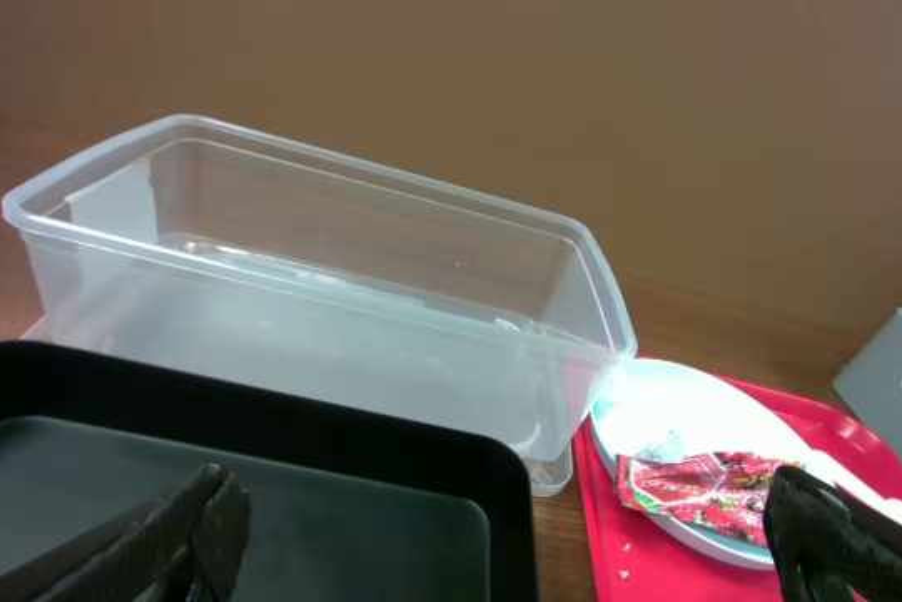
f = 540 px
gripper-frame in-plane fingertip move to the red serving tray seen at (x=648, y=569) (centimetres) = right: 8, down: 19
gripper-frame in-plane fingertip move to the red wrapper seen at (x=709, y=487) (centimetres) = right: 12, down: 17
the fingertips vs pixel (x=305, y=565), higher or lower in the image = higher
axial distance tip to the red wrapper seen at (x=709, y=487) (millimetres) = 169
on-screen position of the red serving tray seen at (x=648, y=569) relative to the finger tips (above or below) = below
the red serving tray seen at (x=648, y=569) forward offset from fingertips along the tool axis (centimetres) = 13
